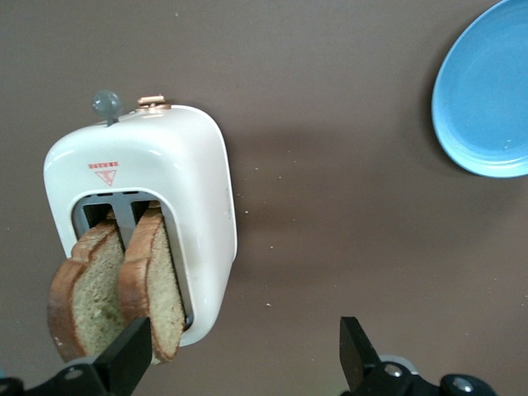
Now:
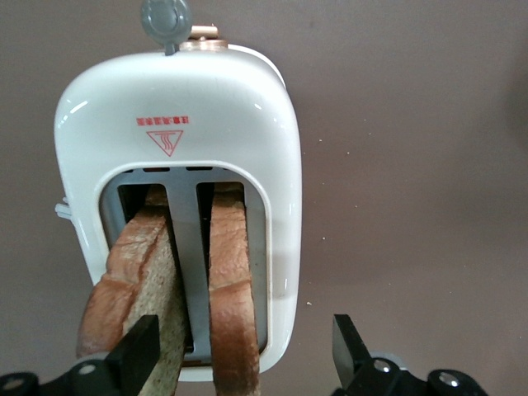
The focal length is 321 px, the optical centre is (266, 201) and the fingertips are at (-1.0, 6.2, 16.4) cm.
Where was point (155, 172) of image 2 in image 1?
[104, 196]
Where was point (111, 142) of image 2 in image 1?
[75, 179]
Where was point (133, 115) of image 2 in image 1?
[86, 163]
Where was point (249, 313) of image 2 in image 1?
[141, 274]
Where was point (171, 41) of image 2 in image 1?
[110, 118]
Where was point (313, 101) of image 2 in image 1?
[245, 140]
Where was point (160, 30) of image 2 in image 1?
[102, 112]
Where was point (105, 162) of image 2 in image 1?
[72, 191]
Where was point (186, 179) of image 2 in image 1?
[123, 200]
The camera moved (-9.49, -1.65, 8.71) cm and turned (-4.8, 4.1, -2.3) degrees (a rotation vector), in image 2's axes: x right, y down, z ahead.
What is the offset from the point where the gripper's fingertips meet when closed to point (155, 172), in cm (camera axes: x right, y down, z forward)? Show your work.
Match in image 1: (104, 196)
Lens distortion: small
With the camera's turn undone = (104, 196) rotated by (4.8, -4.1, 2.3) degrees = (74, 161)
Shift in x = 74 - 155 = -81 px
Pixels from centre = 74 - 266 = -192 px
Depth = (focal length * move right - pixels from centre * move ahead) / shift = (321 * (-9.49) - (-192) * 8.71) / (-81) = (-3046.29 - (-1672.32)) / (-81) = -1373.97 / (-81) = 17.0 cm
Right of the camera = (x - centre x) * depth / focal length = (155 - 266) * 17.0 / 321 = -5.9 cm
Down from the camera = (y - centre y) * depth / focal length = (172 - 201) * 17.0 / 321 = -1.5 cm
From the fingertips = (right, down, depth) - fingertips = (-5.9, -1.5, 17.0) - (-1.0, 6.2, 16.4) = (-4.9, -7.7, 0.6) cm
Between the fingers? no
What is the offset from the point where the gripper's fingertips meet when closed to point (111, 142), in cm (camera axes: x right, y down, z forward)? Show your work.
Match in image 1: (75, 179)
Lens distortion: small
With the camera's turn undone = (75, 179) rotated by (4.8, -4.1, 2.3) degrees = (42, 141)
Shift in x = 42 - 111 = -69 px
Pixels from centre = 42 - 266 = -224 px
Depth = (focal length * move right - pixels from centre * move ahead) / shift = (321 * (-9.49) - (-224) * 8.71) / (-69) = (-3046.29 - (-1951.04)) / (-69) = -1095.25 / (-69) = 15.9 cm
Right of the camera = (x - centre x) * depth / focal length = (111 - 266) * 15.9 / 321 = -7.7 cm
Down from the camera = (y - centre y) * depth / focal length = (142 - 201) * 15.9 / 321 = -2.9 cm
From the fingertips = (right, down, depth) - fingertips = (-7.7, -2.9, 15.9) - (-1.0, 6.2, 16.4) = (-6.7, -9.1, -0.5) cm
Between the fingers? no
